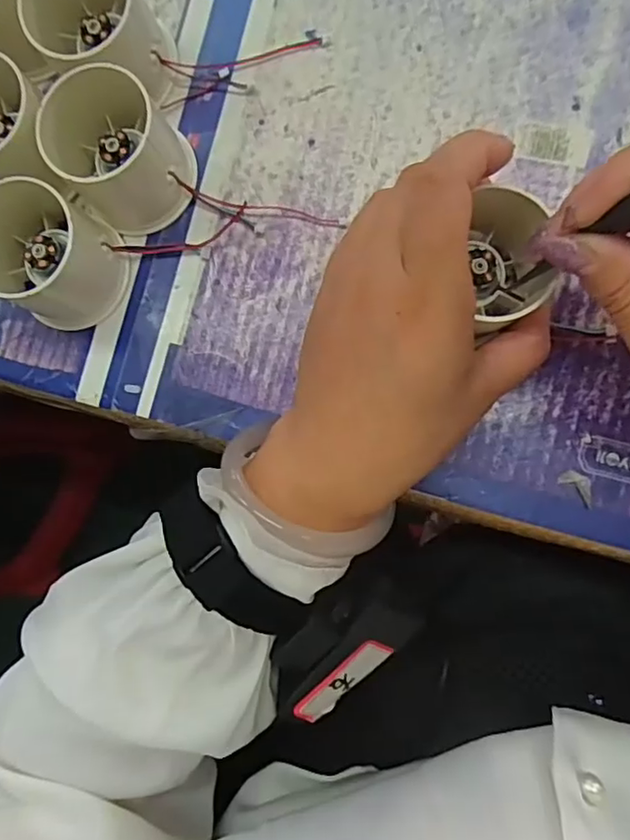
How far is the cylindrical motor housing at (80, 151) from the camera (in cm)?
27.2
